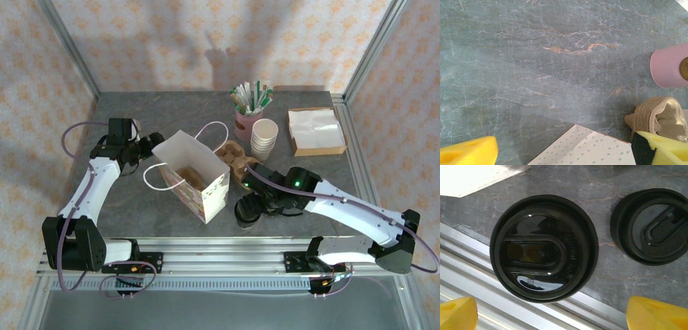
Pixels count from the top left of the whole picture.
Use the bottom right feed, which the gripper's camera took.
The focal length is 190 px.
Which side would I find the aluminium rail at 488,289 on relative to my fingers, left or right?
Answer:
left
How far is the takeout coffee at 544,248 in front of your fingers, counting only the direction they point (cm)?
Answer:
6.2 centimetres
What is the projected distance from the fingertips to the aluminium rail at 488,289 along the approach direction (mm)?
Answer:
154 millimetres
